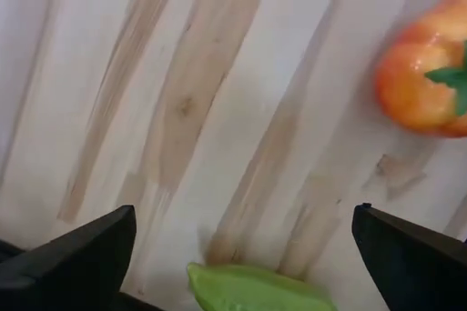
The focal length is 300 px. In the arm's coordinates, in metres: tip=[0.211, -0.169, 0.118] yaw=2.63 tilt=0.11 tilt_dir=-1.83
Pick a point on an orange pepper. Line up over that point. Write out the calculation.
Orange pepper: pixel (441, 71)
Where the gripper would land: (237, 152)
Offset right in the image ≈ 0.108 m
Offset up in the image ≈ 0.056 m
Image right, in the arm's axes = (cos(yaw), sin(yaw)) = (cos(2.63), sin(2.63)) = (-0.872, 0.490)
Image up, in the arm's axes = (-sin(yaw), cos(yaw)) = (-0.490, -0.872)
Move = offset right × image right + offset up × image up = 0.108 × (-0.872, 0.490) + 0.056 × (-0.490, -0.872) = (-0.122, 0.004) m
Target = tip + move = (0.211, -0.169) + (-0.122, 0.004) = (0.089, -0.165) m
Distance to move = √((-0.122)² + 0.004²) = 0.122 m
Lined up to begin with (within 0.02 m)? 0.122 ≥ 0.02, so no
